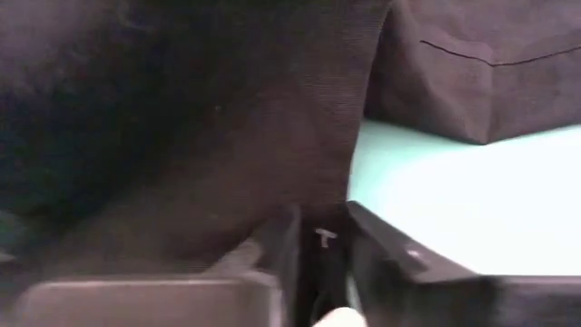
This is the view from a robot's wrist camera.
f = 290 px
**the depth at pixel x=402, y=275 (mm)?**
Pixel x=402, y=275 sits about 61 millimetres away.

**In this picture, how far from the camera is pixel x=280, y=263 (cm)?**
Estimated at 6.8 centimetres.

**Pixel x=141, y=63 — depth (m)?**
Somewhere near 0.098 metres.

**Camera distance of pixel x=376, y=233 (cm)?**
Estimated at 7.9 centimetres.

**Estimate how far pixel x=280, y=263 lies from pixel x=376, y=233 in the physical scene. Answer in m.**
Somewhere around 0.028 metres.

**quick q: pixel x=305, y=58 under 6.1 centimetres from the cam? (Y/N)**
N

